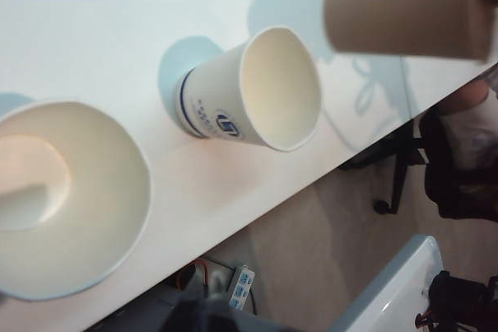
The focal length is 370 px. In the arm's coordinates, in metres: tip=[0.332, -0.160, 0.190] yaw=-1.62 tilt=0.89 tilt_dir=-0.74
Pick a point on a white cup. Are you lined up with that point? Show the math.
White cup: at (255, 95)
Going straight down, the gripper lands at: (83, 243)
Offset right in the picture ~ 0.115 m
Offset up in the picture ~ 0.096 m
Picture right, in the arm's axes = (cos(yaw), sin(yaw)) = (cos(-1.62), sin(-1.62)) = (-0.049, -0.999)
Picture up, in the arm's axes = (-sin(yaw), cos(yaw)) = (0.999, -0.049)
Move = offset right * picture right + offset up * picture up = 0.115 * (-0.049, -0.999) + 0.096 * (0.999, -0.049) = (0.090, -0.120) m
Target = tip + move = (0.332, -0.160) + (0.090, -0.120) = (0.422, -0.280) m
Distance to move = sqrt(0.090**2 + (-0.120)**2) = 0.150 m
Lined up (within 0.02 m)? 0.150 >= 0.02, so no
